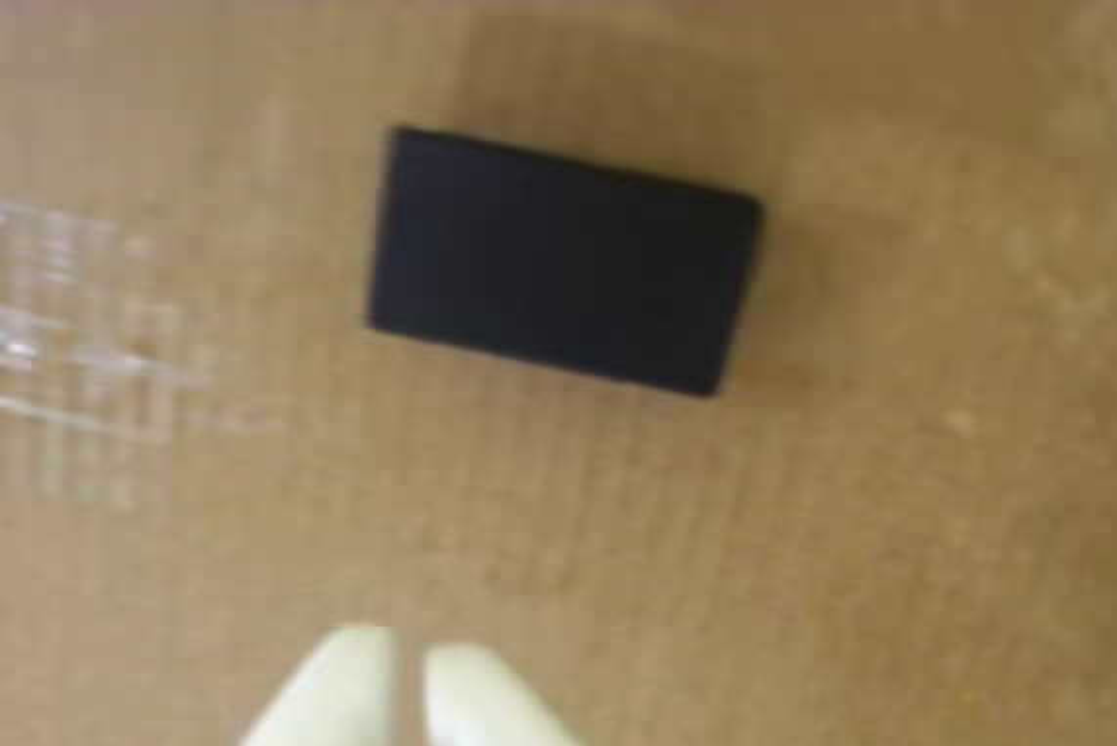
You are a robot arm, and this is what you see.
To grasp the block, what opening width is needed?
19 mm
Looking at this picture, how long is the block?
It's 35 mm long.
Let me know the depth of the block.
Maybe 157 mm.
